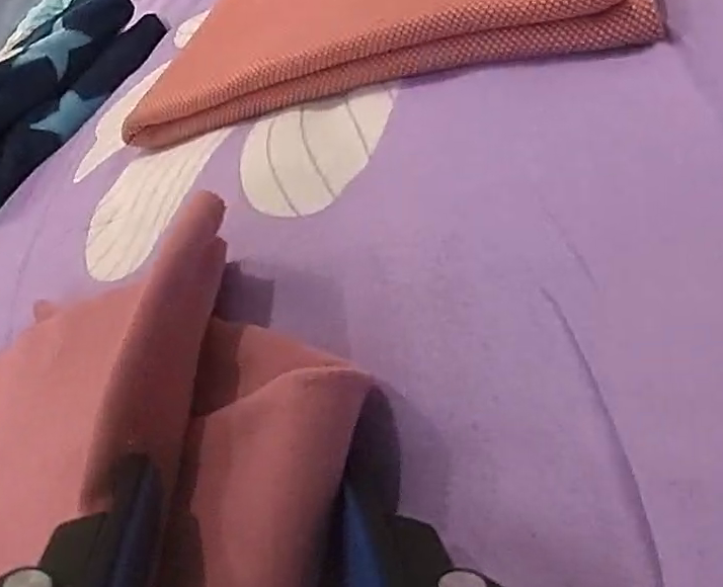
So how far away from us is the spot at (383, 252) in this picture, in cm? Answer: Roughly 13.5 cm.
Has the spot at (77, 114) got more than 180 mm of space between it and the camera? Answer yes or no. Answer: yes
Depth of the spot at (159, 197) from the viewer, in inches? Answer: Depth: 7.8 in.
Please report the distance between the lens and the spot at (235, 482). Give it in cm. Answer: It's 10.5 cm away.
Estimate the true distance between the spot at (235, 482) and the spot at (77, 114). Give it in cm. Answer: My estimate is 31.6 cm.
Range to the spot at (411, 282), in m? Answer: Maybe 0.127 m.
